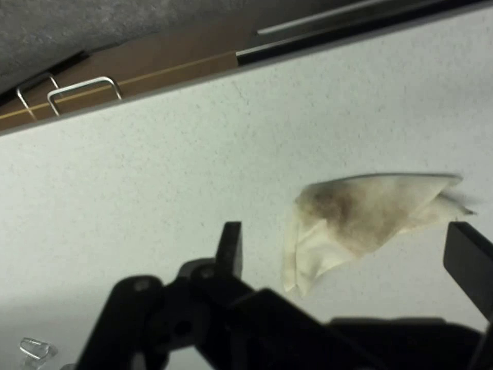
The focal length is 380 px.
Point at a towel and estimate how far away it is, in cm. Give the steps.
Position in the image: (365, 210)
Edge pixels: (283, 250), (448, 173)
Size in the image = sqrt((448 - 283)^2 + (250 - 173)^2) = 182 px
True size ≈ 22.2 cm
Depth = focal length * true size / size in the image = 380 * 22.2 / 182 = 46.4 cm
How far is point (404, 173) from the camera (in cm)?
43.7
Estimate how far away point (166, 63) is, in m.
0.625
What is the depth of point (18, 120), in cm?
59.7
